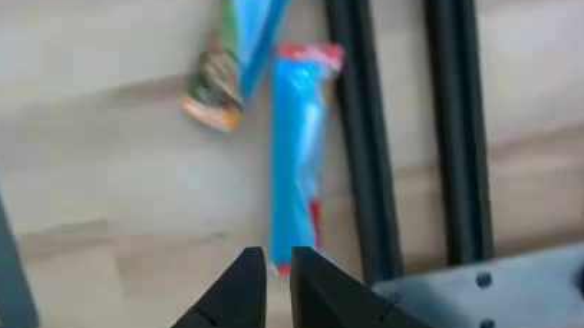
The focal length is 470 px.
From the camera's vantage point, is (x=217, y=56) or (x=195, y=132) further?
(x=195, y=132)

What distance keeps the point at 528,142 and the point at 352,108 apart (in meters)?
0.115

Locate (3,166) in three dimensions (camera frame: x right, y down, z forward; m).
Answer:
(-0.171, 0.001, 0.261)

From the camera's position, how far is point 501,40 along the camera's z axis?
0.283 metres

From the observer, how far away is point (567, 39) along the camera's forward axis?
0.937 feet

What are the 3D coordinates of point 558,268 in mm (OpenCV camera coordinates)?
(156, 62, 288)

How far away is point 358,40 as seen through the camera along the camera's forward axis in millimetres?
257

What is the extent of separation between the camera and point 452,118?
270mm

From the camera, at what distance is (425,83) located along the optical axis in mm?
283

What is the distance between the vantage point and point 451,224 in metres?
0.293

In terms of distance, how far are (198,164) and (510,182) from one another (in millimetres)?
189

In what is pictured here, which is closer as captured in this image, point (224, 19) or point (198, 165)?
point (224, 19)

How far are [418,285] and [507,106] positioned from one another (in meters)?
0.117

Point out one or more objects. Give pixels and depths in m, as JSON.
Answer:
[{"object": "blue bar", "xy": [297, 152], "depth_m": 0.256}, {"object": "green-and-blue bar", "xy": [246, 2], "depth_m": 0.241}]

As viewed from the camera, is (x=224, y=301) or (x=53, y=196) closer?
(x=224, y=301)

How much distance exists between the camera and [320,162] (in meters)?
0.283

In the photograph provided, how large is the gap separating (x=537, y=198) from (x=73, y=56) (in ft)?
0.948

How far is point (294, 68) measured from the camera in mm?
253
